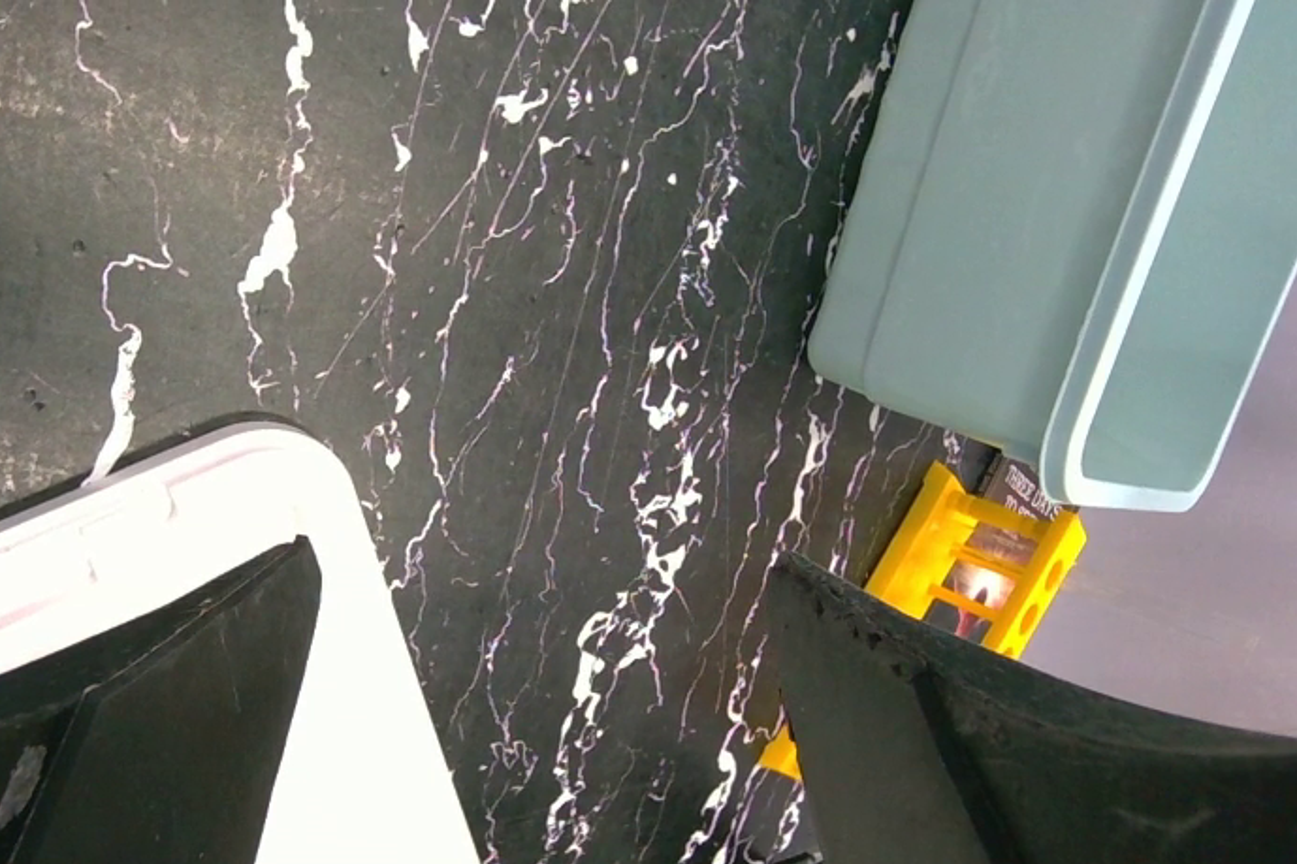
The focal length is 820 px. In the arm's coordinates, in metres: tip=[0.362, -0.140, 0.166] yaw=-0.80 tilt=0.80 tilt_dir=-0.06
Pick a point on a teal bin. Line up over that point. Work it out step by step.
Teal bin: at (1109, 149)
Going straight down, the gripper lands at: (257, 381)
Gap right in the image ≈ 0.284 m
Gap up in the image ≈ 0.071 m
Image right, in the arm's axes = (cos(yaw), sin(yaw)) = (cos(-0.80), sin(-0.80)) = (0.697, -0.717)
Image up, in the arm's axes = (-sin(yaw), cos(yaw)) = (0.717, 0.697)
Move = gap right × image right + gap up × image up = 0.284 × (0.697, -0.717) + 0.071 × (0.717, 0.697) = (0.249, -0.154) m
Target = tip + move = (0.362, -0.140) + (0.249, -0.154) = (0.611, -0.294) m
Length of the move = √(0.249² + (-0.154)²) = 0.293 m
Lined up already (within 0.02 m)? 0.293 ≥ 0.02, so no
